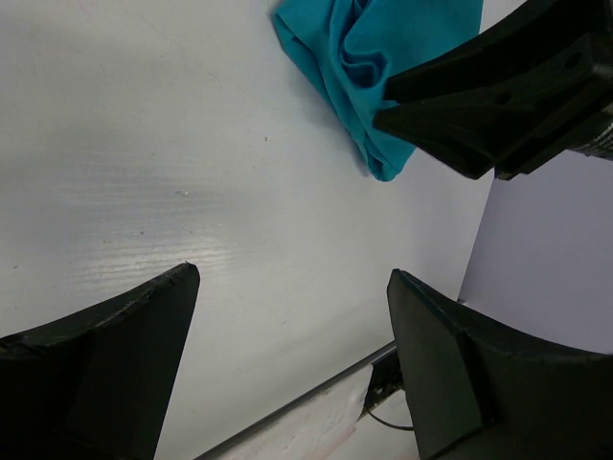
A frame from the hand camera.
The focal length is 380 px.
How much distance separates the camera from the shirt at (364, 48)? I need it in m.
0.287 m
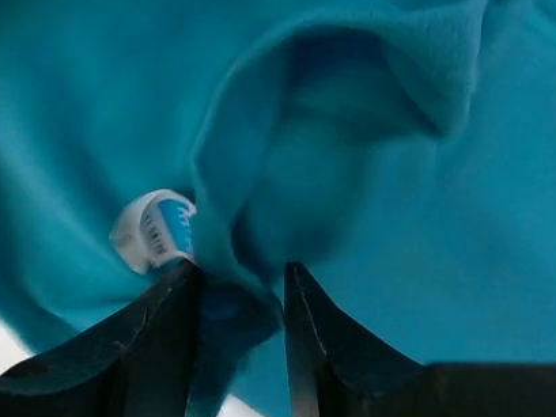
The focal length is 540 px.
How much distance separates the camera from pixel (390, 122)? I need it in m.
0.144 m
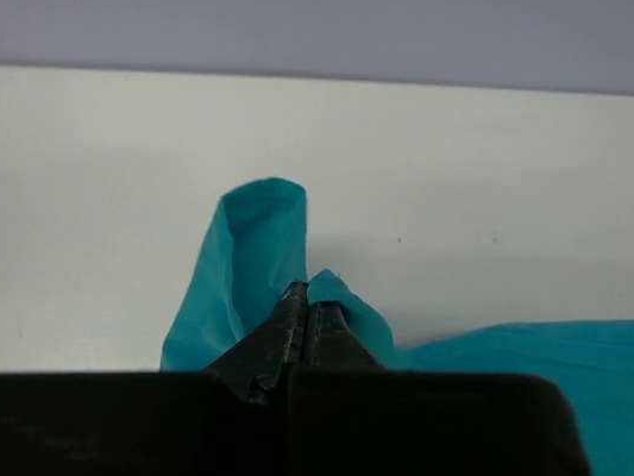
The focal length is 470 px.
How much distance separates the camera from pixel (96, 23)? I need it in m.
0.339 m
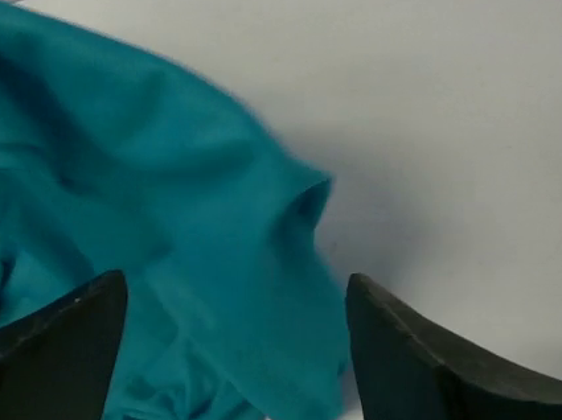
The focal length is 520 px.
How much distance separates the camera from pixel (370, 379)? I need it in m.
0.121 m
